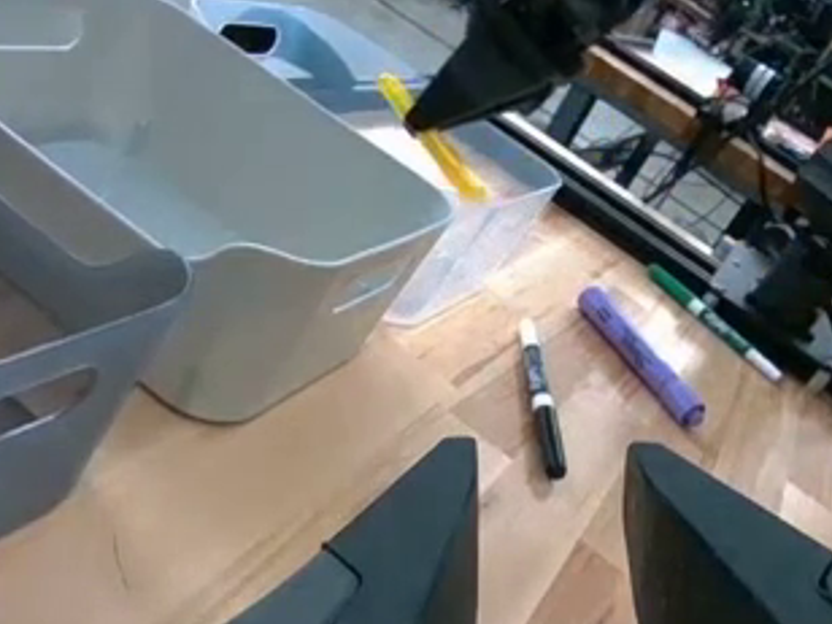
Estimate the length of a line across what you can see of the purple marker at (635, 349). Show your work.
Real span ≈ 12.3 cm
Edge pixels: (583, 291), (700, 422)
Span in pixels = √((700 − 583)² + (422 − 291)²) = 176 px
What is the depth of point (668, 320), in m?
0.694
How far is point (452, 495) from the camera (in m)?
0.087
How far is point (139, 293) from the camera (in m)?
0.260
